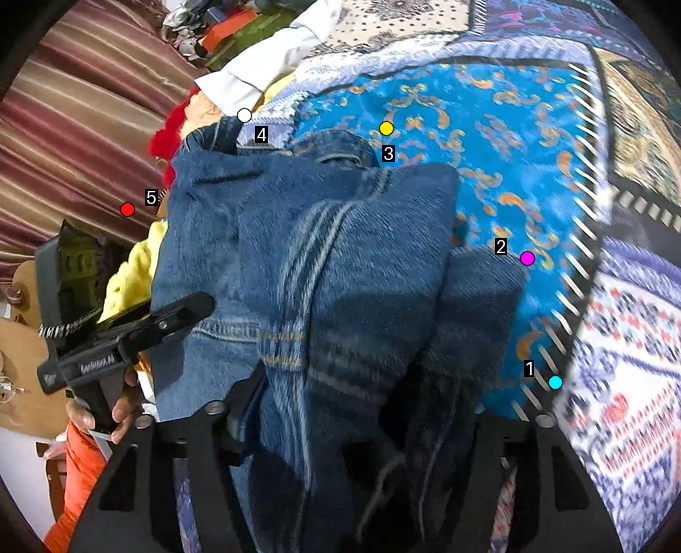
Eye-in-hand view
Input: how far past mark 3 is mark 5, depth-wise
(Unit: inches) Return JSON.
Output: {"value_in": 36}
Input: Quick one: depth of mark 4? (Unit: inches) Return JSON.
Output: {"value_in": 14}
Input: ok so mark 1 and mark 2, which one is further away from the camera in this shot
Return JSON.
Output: {"value": "mark 2"}
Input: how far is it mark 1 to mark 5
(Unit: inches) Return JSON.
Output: {"value_in": 70}
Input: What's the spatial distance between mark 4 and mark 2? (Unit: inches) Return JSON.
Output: {"value_in": 17}
